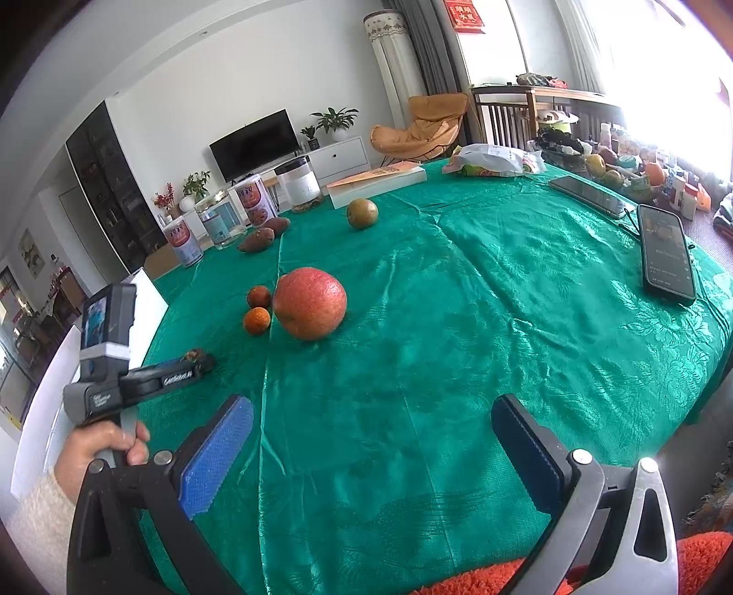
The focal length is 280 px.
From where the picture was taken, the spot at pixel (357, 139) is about 244.3 centimetres away.
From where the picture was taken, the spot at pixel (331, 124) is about 233.8 centimetres away.
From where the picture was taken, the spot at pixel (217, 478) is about 7.2 centimetres away.
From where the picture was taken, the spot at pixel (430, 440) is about 17.3 centimetres away.
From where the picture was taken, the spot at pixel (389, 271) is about 32.8 centimetres away.
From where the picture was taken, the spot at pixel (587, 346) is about 18.1 centimetres away.
